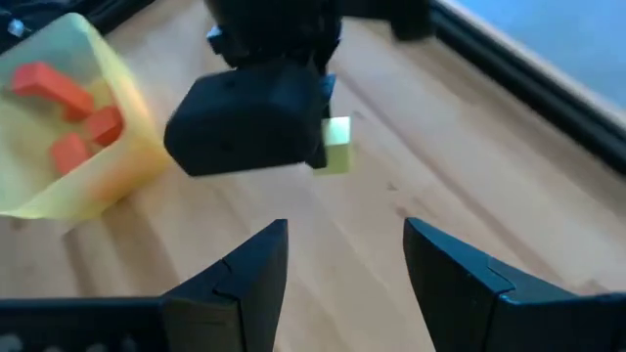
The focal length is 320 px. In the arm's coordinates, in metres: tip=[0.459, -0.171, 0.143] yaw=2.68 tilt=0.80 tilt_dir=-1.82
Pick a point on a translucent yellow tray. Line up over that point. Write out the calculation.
Translucent yellow tray: pixel (68, 45)
Where the gripper would land: (373, 277)
Offset right in the picture ≈ -0.300 m
Offset up in the picture ≈ 0.234 m
Picture right, in the arm's axes = (cos(yaw), sin(yaw)) = (cos(2.68), sin(2.68)) = (-0.895, 0.445)
Picture up, in the arm's axes = (-sin(yaw), cos(yaw)) = (-0.445, -0.895)
Move = offset right × picture right + offset up × picture up = -0.300 × (-0.895, 0.445) + 0.234 × (-0.445, -0.895) = (0.164, -0.343) m
Goal = tip + move = (0.459, -0.171) + (0.164, -0.343) = (0.623, -0.514) m
Length of the move = √(0.164² + (-0.343)²) = 0.380 m
Lined up before the move (within 0.02 m)? 0.380 ≥ 0.02, so no
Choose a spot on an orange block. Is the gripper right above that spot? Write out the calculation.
Orange block: pixel (70, 153)
Where the gripper would land: (373, 277)
Offset right in the picture ≈ -0.295 m
Offset up in the picture ≈ 0.124 m
Picture right, in the arm's axes = (cos(yaw), sin(yaw)) = (cos(2.68), sin(2.68)) = (-0.895, 0.445)
Picture up, in the arm's axes = (-sin(yaw), cos(yaw)) = (-0.445, -0.895)
Move = offset right × picture right + offset up × picture up = -0.295 × (-0.895, 0.445) + 0.124 × (-0.445, -0.895) = (0.209, -0.242) m
Goal = tip + move = (0.459, -0.171) + (0.209, -0.242) = (0.668, -0.413) m
Length of the move = √(0.209² + (-0.242)²) = 0.320 m
Lined up (within 0.02 m)? 0.320 ≥ 0.02, so no
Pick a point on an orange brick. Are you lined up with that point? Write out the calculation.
Orange brick: pixel (105, 122)
Where the gripper would land: (373, 277)
Offset right in the picture ≈ -0.245 m
Offset up in the picture ≈ 0.144 m
Picture right, in the arm's axes = (cos(yaw), sin(yaw)) = (cos(2.68), sin(2.68)) = (-0.895, 0.445)
Picture up, in the arm's axes = (-sin(yaw), cos(yaw)) = (-0.445, -0.895)
Move = offset right × picture right + offset up × picture up = -0.245 × (-0.895, 0.445) + 0.144 × (-0.445, -0.895) = (0.155, -0.238) m
Goal = tip + move = (0.459, -0.171) + (0.155, -0.238) = (0.614, -0.409) m
Length of the move = √(0.155² + (-0.238)²) = 0.284 m
Lined up (within 0.02 m)? 0.284 ≥ 0.02, so no
